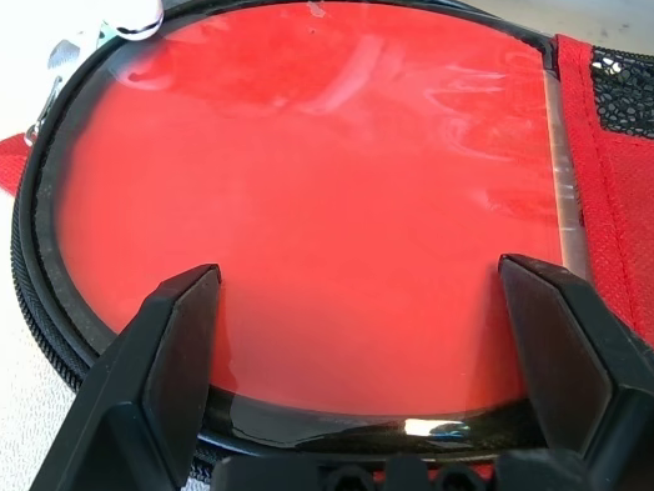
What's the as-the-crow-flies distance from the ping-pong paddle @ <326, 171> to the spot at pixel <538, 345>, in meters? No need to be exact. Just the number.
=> 0.07
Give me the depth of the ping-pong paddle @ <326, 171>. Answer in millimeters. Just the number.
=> 141
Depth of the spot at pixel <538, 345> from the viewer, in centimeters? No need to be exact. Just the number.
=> 10
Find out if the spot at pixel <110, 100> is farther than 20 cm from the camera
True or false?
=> False.
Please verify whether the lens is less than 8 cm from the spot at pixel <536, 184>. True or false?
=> False.
